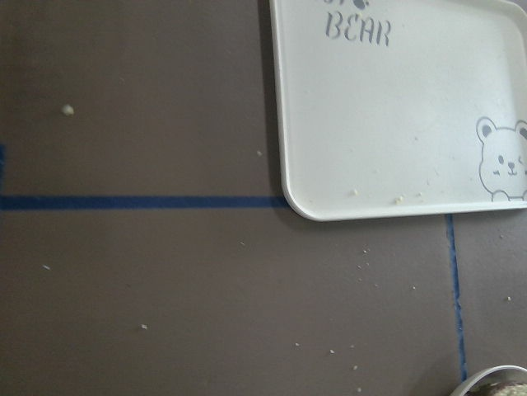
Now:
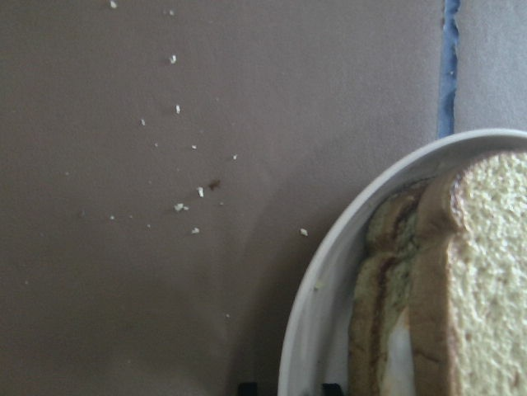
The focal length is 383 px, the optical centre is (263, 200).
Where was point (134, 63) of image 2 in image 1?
[346, 375]
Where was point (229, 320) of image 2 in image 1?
out of view
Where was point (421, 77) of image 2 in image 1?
[450, 337]
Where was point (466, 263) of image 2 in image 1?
out of view
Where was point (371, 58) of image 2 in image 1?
[430, 336]
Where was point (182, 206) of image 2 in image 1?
out of view
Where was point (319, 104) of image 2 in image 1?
[414, 366]
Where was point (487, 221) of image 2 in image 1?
out of view
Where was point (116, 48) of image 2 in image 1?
[339, 371]
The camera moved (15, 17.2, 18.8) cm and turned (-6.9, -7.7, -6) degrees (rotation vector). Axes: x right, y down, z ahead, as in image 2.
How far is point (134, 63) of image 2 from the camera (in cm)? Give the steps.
Match in image 1: (346, 375)
Lens distortion: small
With the camera's turn undone = (346, 375) rotated by (6.9, 7.7, 6) degrees = (380, 337)
Disparity in y = 337 - 63 = 274 px
Pixels from centre = 337 - 200 = 137 px
Depth = (focal length * move down - pixels from centre * move ahead) / disparity = (383 * 17.2 - 137 * 18.8) / 274 = (6587.6 - 2575.6) / 274 = 4012 / 274 = 14.6 cm
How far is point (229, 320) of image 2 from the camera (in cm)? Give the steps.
Match in image 1: out of view, so can't triangulate
Depth ~ 15.7 cm
